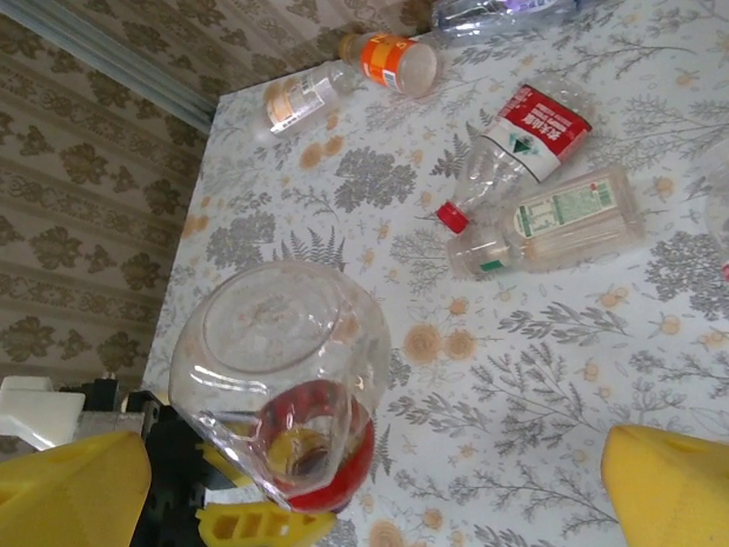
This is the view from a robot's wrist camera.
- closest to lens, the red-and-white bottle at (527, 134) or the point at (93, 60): The red-and-white bottle at (527, 134).
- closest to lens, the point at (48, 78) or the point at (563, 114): The point at (563, 114).
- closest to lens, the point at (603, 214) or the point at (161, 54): The point at (603, 214).
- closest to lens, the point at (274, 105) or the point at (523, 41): The point at (523, 41).
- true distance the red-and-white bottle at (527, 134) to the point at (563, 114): 35 mm.
